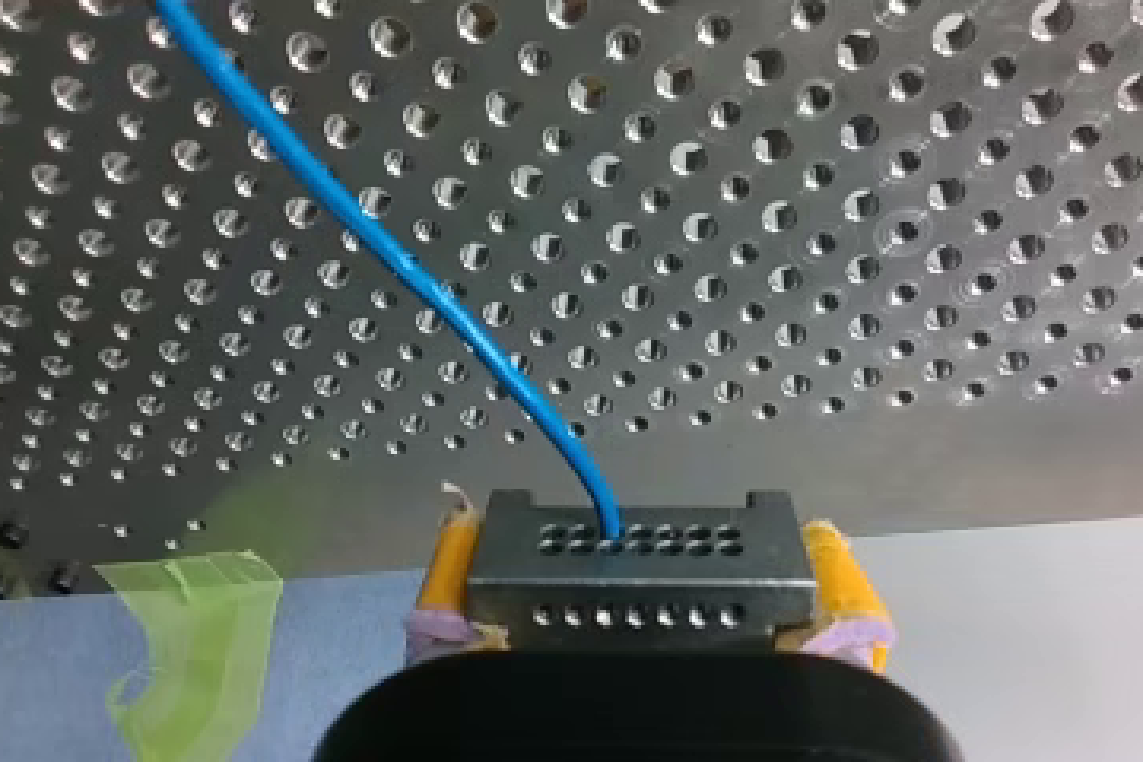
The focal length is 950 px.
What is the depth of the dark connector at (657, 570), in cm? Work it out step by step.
Real span ~ 3.9 cm
Endpoints: (468, 568), (814, 572)
Span in pixels = sqrt((814 - 468)**2 + (572 - 568)**2) = 346 px
Distance = focal length * real span / span in pixels = 950 * 3.9 / 346 = 10.7 cm
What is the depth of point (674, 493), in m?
0.323
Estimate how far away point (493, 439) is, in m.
0.307
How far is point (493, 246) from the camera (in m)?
0.251
